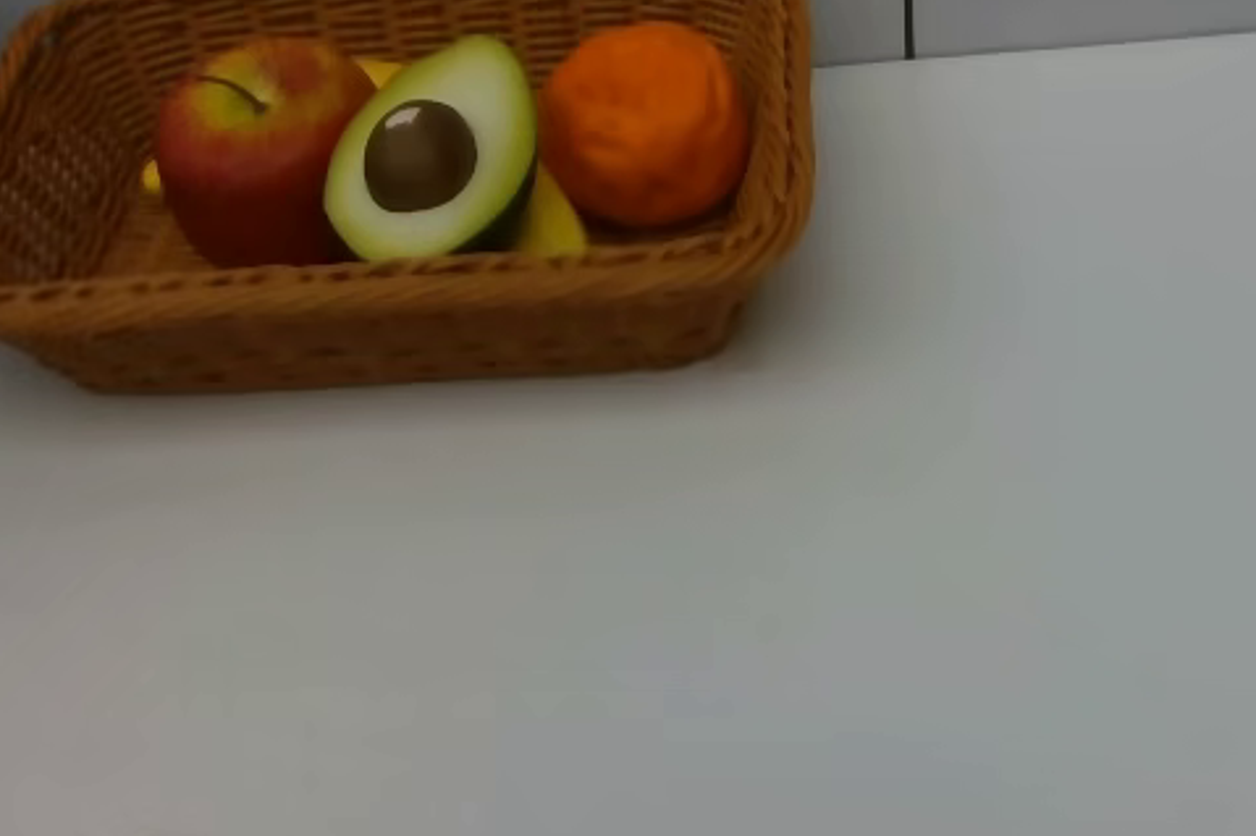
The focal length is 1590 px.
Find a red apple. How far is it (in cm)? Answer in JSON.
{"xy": [250, 127], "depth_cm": 53.0}
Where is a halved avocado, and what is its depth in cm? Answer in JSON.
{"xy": [431, 166], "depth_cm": 50.9}
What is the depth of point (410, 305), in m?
0.495
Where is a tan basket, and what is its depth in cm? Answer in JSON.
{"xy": [106, 297], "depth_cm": 49.5}
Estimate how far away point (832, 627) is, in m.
0.480
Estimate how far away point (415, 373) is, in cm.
55.0
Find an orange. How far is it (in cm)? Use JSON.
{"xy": [641, 108], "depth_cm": 55.4}
